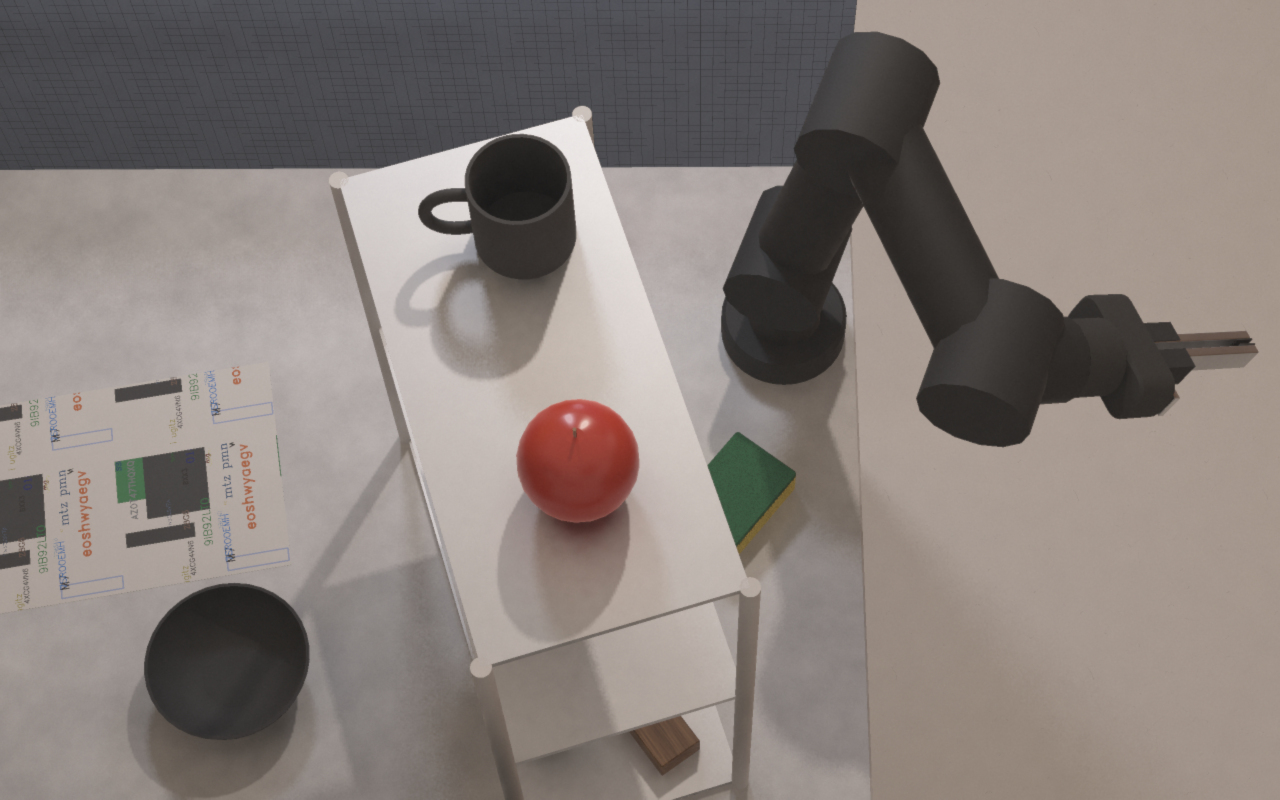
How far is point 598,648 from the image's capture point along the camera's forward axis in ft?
5.740

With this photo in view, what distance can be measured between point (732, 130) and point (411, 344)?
35.41 inches

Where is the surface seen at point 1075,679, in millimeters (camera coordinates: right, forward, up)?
(568, 2939, -365)

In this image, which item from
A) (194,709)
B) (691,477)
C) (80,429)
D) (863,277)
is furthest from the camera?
(863,277)

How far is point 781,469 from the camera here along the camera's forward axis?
6.644ft

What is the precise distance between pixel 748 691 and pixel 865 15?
1.913m

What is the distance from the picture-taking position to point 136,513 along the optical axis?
205.7cm

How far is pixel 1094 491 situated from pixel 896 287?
408mm

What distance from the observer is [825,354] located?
6.813ft

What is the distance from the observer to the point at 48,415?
6.905ft

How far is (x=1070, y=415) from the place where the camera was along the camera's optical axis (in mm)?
3110

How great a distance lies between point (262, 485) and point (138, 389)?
16.0 cm

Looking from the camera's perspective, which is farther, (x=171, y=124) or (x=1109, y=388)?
(x=171, y=124)

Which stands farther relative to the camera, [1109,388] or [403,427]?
[403,427]

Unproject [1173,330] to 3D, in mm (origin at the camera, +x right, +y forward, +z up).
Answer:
(430, 1814, 56)

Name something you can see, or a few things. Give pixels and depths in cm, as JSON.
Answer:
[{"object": "bowl", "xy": [226, 661], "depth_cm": 198.7}]

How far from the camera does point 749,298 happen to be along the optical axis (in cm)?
199.1

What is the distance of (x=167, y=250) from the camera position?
2.182m
